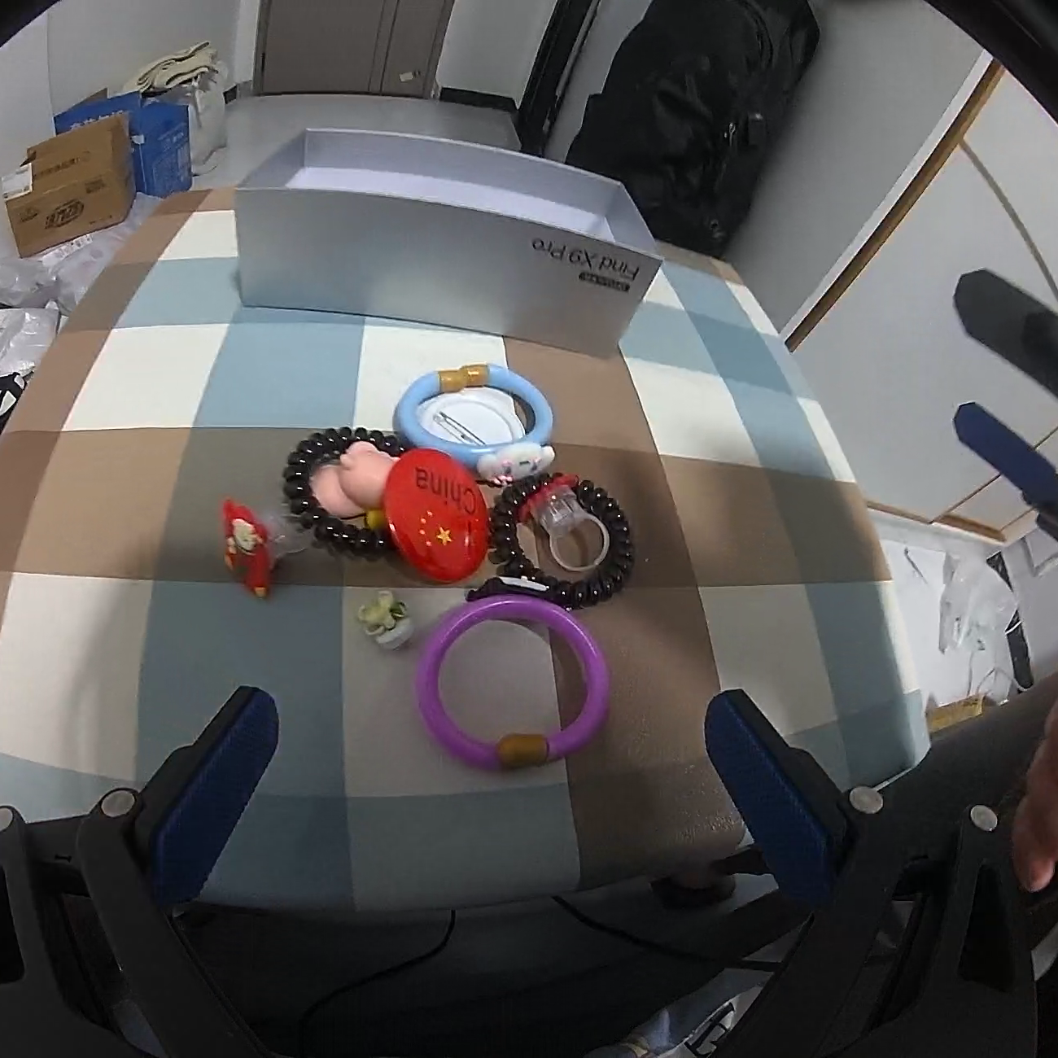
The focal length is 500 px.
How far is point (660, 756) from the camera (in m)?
0.15
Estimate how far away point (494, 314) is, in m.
0.21
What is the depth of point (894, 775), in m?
0.16
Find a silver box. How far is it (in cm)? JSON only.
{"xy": [424, 229], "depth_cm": 16.8}
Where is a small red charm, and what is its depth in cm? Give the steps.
Location: (438, 519)
Edges: (416, 449), (458, 580)
Size in the image = √((458 - 416)² + (580 - 449)²) = 138 px
Physical size ≈ 4.2 cm
Distance = focal length × physical size / size in the image = 500 × 4.2 / 138 = 15.2 cm
